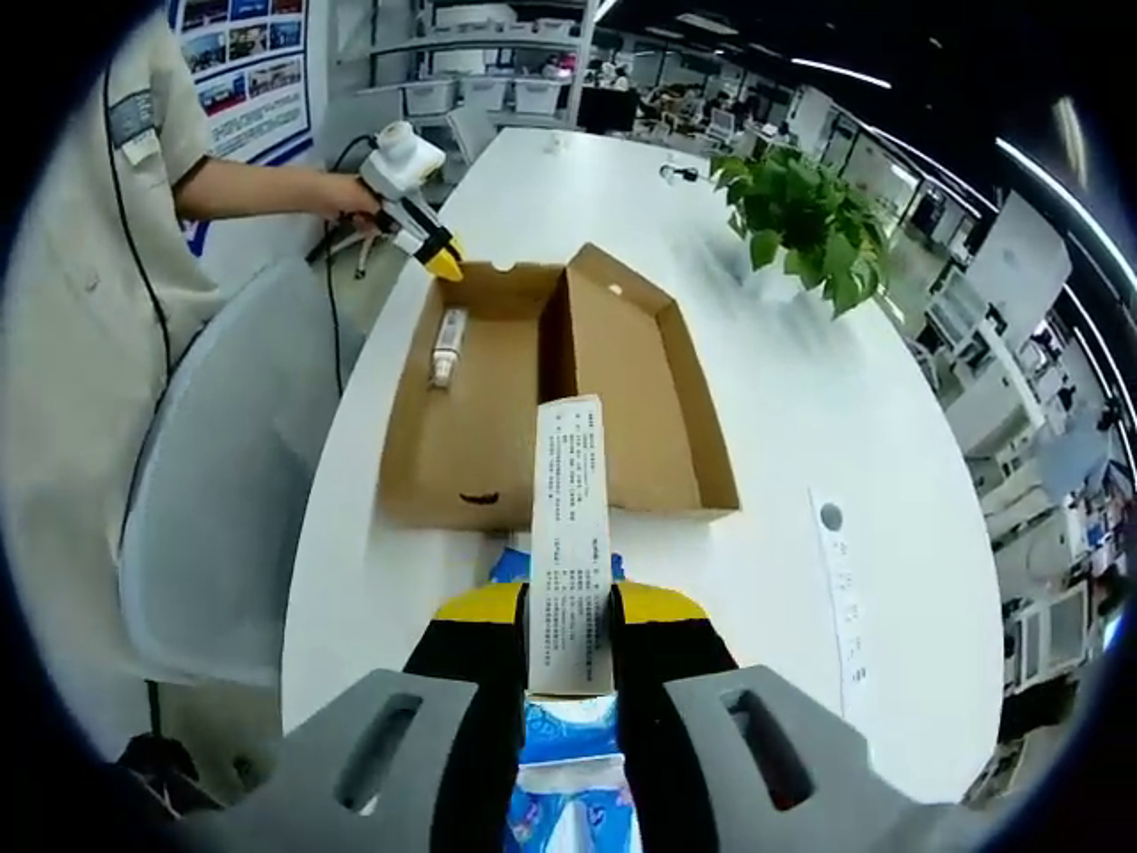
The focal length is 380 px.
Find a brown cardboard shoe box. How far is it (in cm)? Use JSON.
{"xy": [581, 327], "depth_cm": 36.8}
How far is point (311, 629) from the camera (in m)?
0.24
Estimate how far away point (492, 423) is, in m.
0.39
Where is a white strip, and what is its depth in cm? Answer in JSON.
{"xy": [571, 569], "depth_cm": 11.6}
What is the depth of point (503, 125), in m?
1.64
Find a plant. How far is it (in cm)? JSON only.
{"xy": [791, 203], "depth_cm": 43.1}
